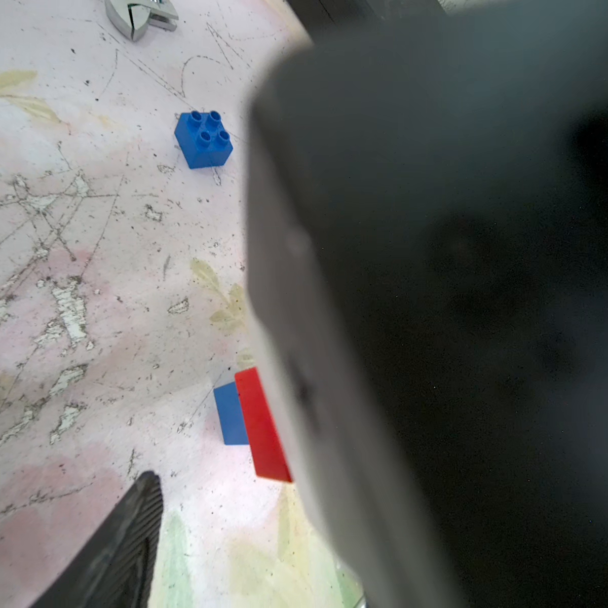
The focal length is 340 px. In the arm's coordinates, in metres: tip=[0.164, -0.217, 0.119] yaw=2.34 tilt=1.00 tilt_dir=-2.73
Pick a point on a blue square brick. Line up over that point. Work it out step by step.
Blue square brick: at (203, 140)
Going straight down, the gripper lands at: (161, 479)
Offset right in the picture ≈ 0.000 m
Offset up in the picture ≈ 0.202 m
Picture right, in the arm's axes = (cos(yaw), sin(yaw)) = (cos(2.34), sin(2.34)) = (-0.696, 0.718)
Picture up, in the arm's axes = (-sin(yaw), cos(yaw)) = (-0.718, -0.696)
Move = offset right * picture right + offset up * picture up = 0.000 * (-0.696, 0.718) + 0.202 * (-0.718, -0.696) = (-0.145, -0.141) m
Goal = tip + move = (0.164, -0.217) + (-0.145, -0.141) = (0.019, -0.358) m
Distance to move = sqrt((-0.145)^2 + (-0.141)^2) = 0.202 m
Lined up before moving (within 0.02 m)? 0.202 >= 0.02, so no
